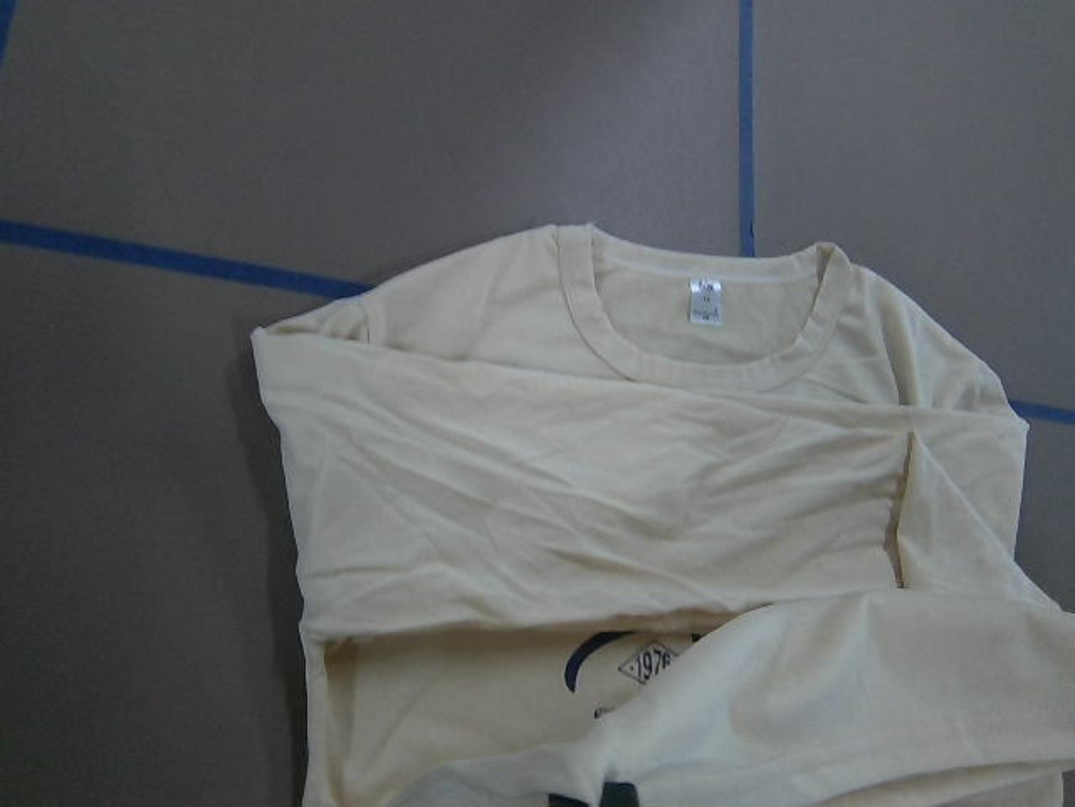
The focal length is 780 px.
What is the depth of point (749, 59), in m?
0.50
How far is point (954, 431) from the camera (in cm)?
48.6
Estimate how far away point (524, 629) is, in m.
0.37
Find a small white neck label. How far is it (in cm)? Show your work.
Pixel: (707, 301)
Edge pixels: (706, 279), (706, 325)
Apparent span = 325 - 279 = 46 px
Physical span ~ 2.7 cm
Distance from the camera = focal length * physical span / apparent span = 780 * 2.7 / 46 = 45.8 cm
